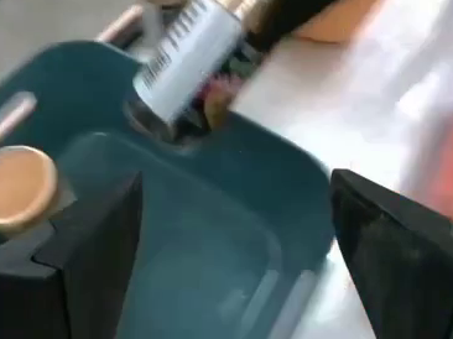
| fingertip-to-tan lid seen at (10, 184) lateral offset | Left: 0.143 meters |
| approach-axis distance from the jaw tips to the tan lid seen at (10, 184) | 0.144 meters |
